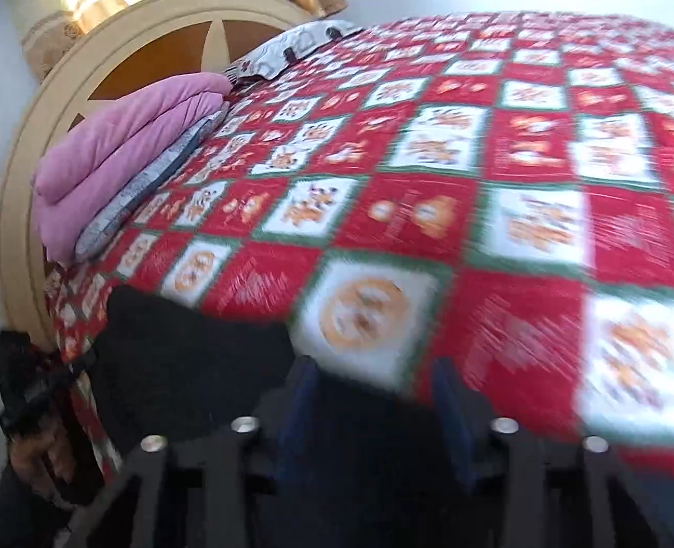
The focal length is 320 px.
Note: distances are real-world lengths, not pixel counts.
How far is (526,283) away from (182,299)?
28.4 cm

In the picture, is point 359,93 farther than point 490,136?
Yes

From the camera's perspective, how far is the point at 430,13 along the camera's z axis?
146.8 cm

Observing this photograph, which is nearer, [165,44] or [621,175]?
[621,175]

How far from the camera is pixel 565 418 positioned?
112 mm

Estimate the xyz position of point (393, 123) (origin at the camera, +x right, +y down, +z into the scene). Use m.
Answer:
(0.063, -0.175, 0.338)

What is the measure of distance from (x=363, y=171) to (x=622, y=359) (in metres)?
0.259

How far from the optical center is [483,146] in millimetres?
261

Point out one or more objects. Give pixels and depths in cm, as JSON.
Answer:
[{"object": "pants", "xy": [187, 364], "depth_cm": 19.4}]

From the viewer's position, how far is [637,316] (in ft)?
0.386

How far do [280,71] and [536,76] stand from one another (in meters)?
0.777

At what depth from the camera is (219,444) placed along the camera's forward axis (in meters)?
0.067

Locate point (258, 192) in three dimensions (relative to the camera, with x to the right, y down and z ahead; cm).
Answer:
(-9.0, -9.1, 34.6)

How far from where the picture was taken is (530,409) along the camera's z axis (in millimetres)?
123

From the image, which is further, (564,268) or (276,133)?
(276,133)

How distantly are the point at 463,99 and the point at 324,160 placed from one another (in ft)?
0.630

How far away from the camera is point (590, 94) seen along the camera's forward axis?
0.263m

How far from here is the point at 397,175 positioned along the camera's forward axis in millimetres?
269
